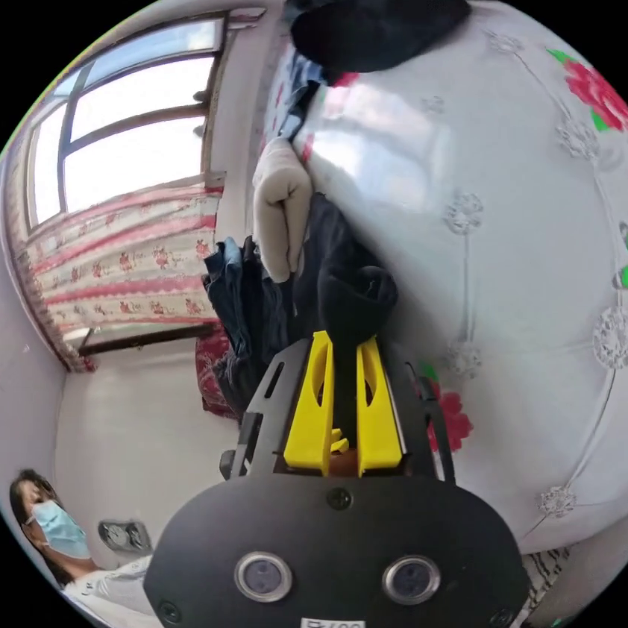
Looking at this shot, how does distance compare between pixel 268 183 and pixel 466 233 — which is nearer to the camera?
pixel 466 233

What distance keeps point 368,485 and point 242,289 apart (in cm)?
51.2

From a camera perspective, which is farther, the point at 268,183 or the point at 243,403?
the point at 243,403

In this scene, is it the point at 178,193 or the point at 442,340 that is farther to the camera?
the point at 178,193

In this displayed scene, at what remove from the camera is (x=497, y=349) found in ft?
0.342

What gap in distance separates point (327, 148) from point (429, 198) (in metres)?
0.257

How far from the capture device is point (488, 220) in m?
0.103

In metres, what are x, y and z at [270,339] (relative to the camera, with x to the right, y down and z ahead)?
(-0.129, 0.074, 0.609)

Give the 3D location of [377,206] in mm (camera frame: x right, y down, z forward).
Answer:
(67, -120, 211)

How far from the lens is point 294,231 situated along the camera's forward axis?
41.6 cm

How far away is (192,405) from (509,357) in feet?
6.514

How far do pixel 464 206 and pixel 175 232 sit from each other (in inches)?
60.25

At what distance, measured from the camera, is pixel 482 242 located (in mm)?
110

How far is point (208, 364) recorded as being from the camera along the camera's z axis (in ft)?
4.655

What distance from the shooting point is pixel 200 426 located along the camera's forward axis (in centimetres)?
140.7

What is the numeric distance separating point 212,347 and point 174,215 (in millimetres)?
980

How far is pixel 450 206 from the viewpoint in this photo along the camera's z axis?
0.130 metres

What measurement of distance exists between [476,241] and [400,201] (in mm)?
91

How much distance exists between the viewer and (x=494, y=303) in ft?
0.352

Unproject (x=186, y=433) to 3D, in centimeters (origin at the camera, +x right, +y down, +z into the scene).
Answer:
(-105.1, 91.5, 133.6)

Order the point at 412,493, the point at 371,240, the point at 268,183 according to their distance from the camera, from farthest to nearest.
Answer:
the point at 268,183 → the point at 371,240 → the point at 412,493

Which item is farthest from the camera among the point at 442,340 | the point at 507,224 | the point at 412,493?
the point at 442,340

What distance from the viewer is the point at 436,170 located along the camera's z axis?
132 mm
